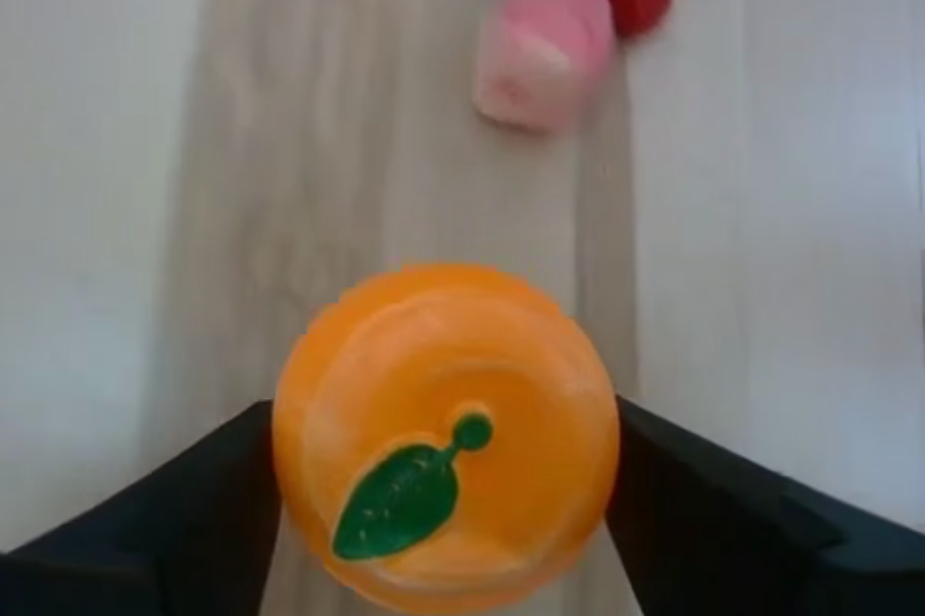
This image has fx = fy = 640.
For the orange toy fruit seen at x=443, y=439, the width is 4.7 cm.
